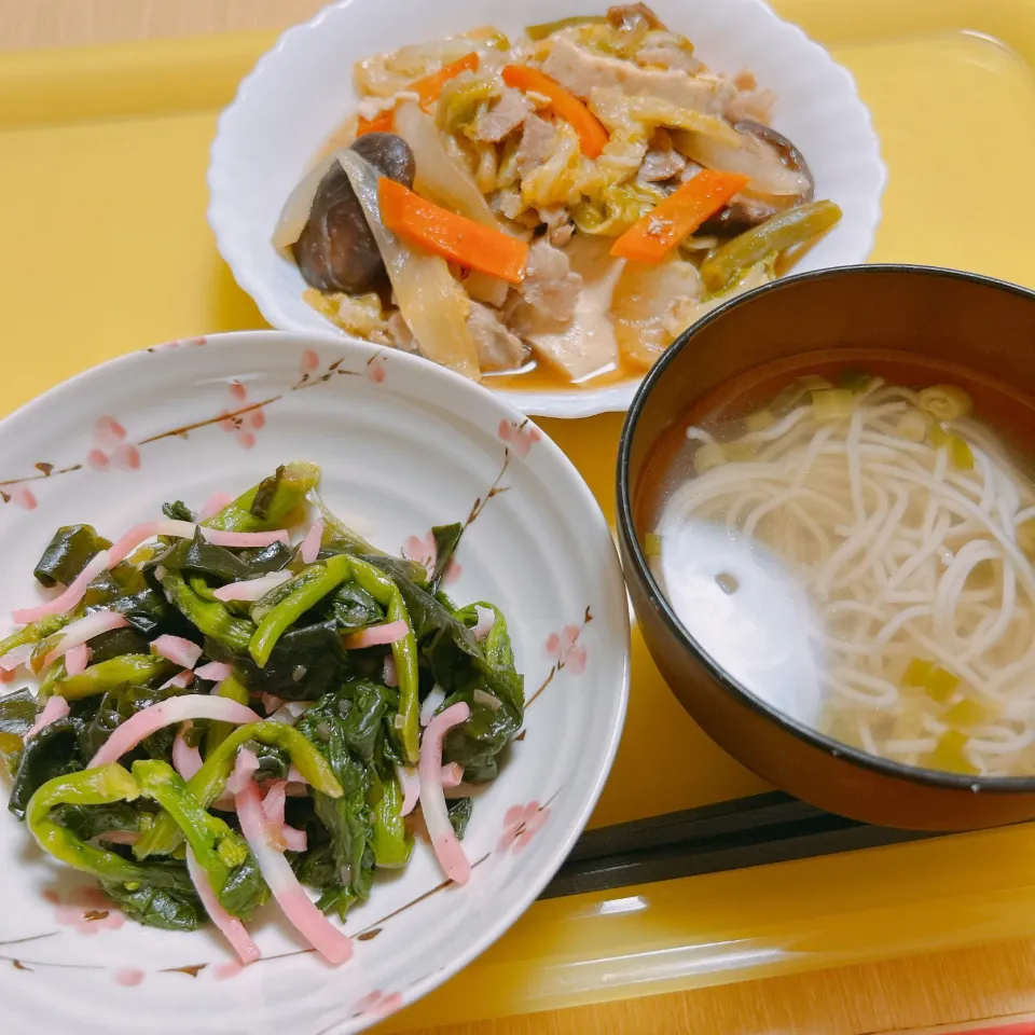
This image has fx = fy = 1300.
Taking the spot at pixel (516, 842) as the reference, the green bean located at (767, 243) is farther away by 9.8 centimeters.
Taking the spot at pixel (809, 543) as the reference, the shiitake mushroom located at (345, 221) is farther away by 6.6 centimeters.
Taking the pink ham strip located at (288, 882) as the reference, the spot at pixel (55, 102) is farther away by 14.7 centimeters.
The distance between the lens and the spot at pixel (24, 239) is 37.4 centimeters.
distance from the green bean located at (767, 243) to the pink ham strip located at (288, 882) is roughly 21.2 centimeters
